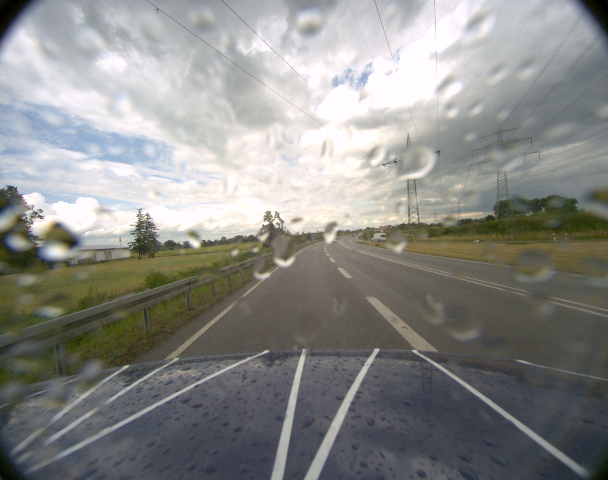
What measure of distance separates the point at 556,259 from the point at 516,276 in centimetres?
810

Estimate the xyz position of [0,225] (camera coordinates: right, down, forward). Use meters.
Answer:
(-81.22, -4.61, 56.86)

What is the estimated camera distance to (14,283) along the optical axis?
32.6 meters

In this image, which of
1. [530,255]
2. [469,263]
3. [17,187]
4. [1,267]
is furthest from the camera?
[17,187]

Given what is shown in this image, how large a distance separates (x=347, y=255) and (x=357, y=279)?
38.7 feet

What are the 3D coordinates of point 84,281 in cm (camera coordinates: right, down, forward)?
(-2811, 497, 2715)

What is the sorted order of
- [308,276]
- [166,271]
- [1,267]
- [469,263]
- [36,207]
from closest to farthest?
[308,276] → [469,263] → [166,271] → [1,267] → [36,207]

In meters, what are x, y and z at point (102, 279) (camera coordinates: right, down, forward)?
(-26.41, 4.84, 27.77)

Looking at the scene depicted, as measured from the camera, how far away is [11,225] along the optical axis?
58302 mm

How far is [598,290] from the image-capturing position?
5.97 m

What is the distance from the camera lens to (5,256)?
56054 mm

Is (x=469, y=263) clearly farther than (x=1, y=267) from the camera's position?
No

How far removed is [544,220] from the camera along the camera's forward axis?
132ft

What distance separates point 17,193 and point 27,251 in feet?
52.5

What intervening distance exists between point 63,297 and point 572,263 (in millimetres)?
34933

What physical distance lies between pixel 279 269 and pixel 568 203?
292 ft

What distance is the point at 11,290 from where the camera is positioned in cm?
2494

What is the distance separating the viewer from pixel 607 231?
1262 inches

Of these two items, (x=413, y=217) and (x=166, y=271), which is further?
(x=413, y=217)

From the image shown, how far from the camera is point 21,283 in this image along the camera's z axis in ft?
108

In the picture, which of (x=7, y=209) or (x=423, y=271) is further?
(x=7, y=209)

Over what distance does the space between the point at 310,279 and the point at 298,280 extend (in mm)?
526

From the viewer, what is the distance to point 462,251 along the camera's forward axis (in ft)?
69.1
